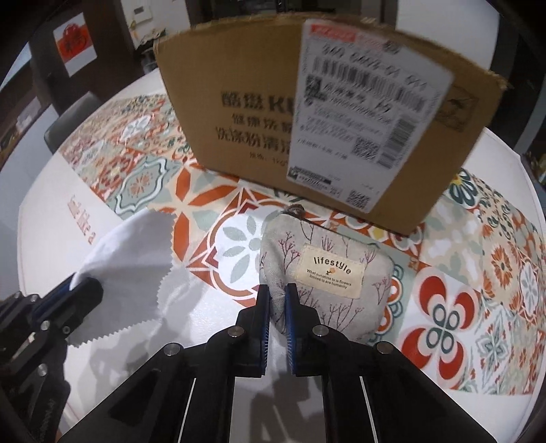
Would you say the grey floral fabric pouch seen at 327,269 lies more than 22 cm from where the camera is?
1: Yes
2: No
2
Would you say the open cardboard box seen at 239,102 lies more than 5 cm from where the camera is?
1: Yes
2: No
1
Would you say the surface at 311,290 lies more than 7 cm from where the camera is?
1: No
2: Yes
2
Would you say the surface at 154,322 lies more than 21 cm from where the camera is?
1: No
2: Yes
1
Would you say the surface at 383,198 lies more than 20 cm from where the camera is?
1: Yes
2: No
2
